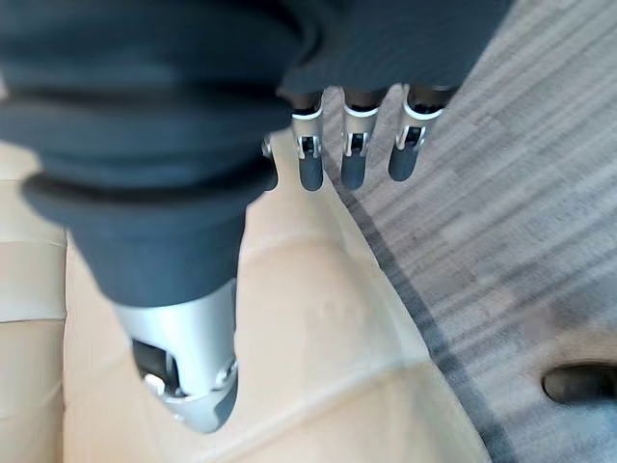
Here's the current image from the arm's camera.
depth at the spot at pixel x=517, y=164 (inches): 24.9
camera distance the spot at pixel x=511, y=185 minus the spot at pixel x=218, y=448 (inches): 11.3
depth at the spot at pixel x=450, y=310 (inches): 24.4
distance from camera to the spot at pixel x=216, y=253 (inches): 2.5
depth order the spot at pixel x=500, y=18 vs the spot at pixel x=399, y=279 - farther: spot at pixel x=399, y=279
